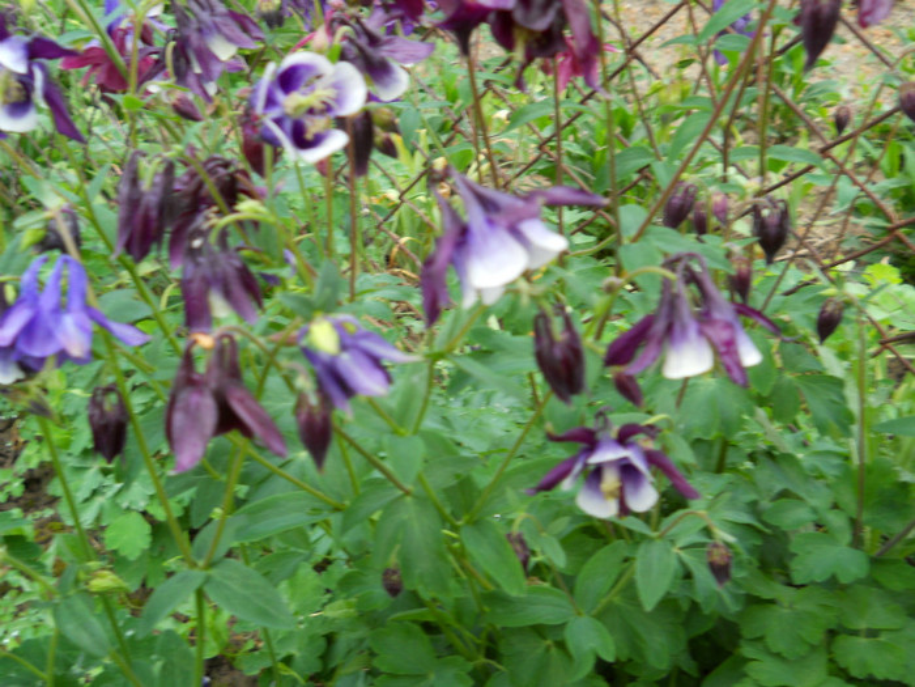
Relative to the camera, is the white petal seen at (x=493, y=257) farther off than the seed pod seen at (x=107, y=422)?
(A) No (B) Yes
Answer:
(A)
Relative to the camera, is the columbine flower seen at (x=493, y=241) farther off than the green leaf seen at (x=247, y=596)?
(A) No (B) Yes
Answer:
(A)
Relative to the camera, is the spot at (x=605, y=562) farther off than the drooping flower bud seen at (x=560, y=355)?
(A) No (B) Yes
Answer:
(B)
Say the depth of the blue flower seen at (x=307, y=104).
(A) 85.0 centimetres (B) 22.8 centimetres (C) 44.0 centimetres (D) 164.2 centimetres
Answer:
(C)
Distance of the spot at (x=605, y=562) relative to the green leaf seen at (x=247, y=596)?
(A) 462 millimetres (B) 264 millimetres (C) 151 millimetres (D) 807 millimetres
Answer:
(C)
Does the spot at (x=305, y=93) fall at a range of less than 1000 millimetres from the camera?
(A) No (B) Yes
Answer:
(B)
